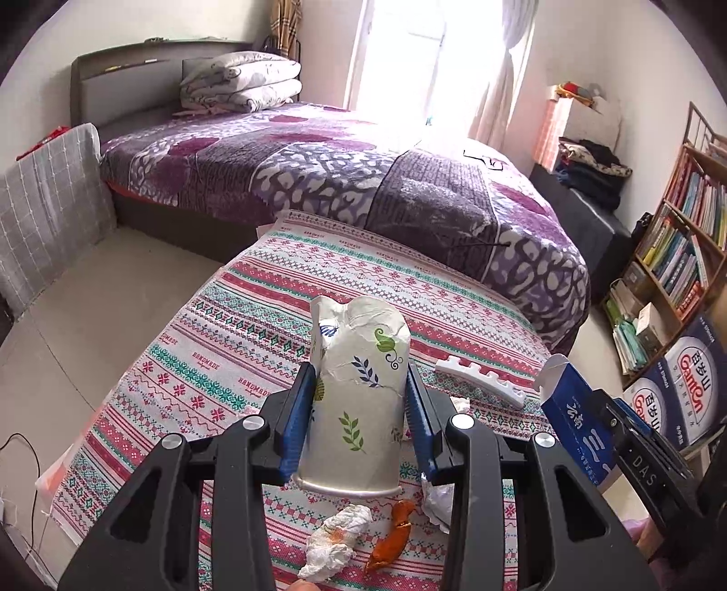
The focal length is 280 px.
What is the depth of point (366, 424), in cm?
9.4
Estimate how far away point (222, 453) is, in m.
0.060
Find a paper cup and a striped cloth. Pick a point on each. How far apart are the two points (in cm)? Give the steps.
Paper cup: pixel (359, 352), depth ≈ 10.5 cm
Striped cloth: pixel (238, 343), depth ≈ 31.8 cm
Gap in the image plane ≈ 15.0 cm
Depth gap = 31.8 − 10.5 = 21.3 cm
Distance = √(gap in the image plane² + depth gap²) = √(15.0² + 21.3²) = 26.1 cm
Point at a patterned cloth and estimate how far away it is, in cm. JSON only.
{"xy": [468, 210], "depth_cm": 52.4}
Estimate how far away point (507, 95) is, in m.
1.577
